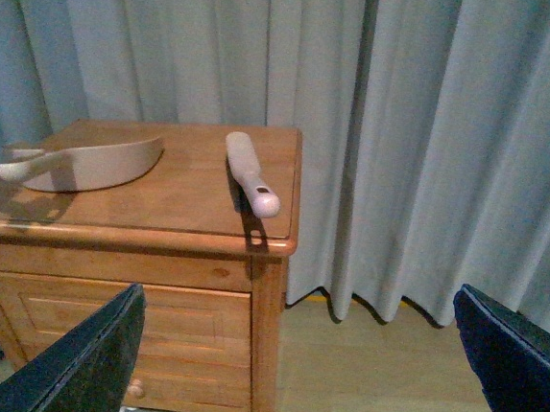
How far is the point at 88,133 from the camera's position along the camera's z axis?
73.5cm

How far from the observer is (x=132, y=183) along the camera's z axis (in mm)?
565

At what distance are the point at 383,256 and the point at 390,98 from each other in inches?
16.16

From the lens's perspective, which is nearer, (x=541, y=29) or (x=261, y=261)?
(x=261, y=261)

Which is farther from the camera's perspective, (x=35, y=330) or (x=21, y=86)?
(x=21, y=86)

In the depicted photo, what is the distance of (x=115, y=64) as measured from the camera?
2.460 feet

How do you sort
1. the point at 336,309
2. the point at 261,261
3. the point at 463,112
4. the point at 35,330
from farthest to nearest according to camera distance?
the point at 336,309 > the point at 463,112 > the point at 35,330 > the point at 261,261

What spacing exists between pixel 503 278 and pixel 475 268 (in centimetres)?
8.4

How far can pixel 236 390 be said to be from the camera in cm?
63.3

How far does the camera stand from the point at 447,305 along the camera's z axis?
0.967 metres

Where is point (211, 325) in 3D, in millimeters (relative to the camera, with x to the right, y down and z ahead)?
(-92, 174, 550)

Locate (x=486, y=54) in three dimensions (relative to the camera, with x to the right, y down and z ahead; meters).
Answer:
(0.379, -0.273, 0.695)

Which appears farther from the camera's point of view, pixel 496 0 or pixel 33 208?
pixel 496 0

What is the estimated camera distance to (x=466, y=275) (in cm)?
93.0

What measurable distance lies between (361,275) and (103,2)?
850 millimetres

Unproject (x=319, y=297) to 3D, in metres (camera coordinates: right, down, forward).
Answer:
(0.127, 0.265, 1.103)

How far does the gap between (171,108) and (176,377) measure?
538 mm

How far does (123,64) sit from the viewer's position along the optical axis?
0.751 m

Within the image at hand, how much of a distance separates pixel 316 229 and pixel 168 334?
50.3 cm

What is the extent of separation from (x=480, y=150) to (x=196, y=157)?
0.570 meters

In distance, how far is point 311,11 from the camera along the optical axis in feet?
2.268

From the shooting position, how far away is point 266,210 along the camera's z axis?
1.100 feet

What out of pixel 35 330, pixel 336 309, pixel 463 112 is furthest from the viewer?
pixel 336 309
